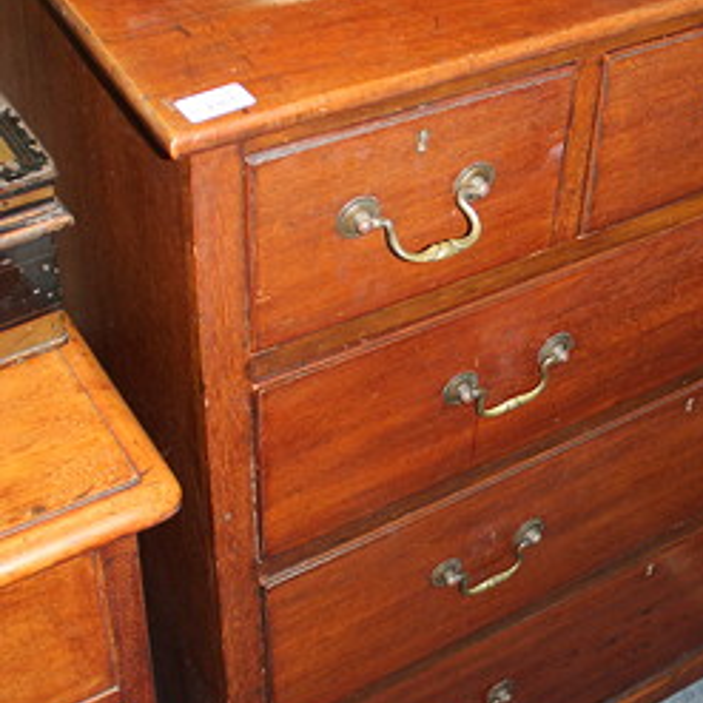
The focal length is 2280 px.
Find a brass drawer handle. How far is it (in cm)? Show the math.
Location: (434, 251)
Edges: (340, 234), (488, 194)
Apparent size = √((488 − 340)² + (234 − 194)²) = 153 px
Real size ≈ 12.8 cm
Distance = focal length × real size / apparent size = 2280 × 12.8 / 153 = 190.7 cm
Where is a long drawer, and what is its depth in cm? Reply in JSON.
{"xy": [627, 323], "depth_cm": 223.5}
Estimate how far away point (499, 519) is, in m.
2.278
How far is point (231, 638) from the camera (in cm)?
212.1
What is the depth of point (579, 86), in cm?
199.2
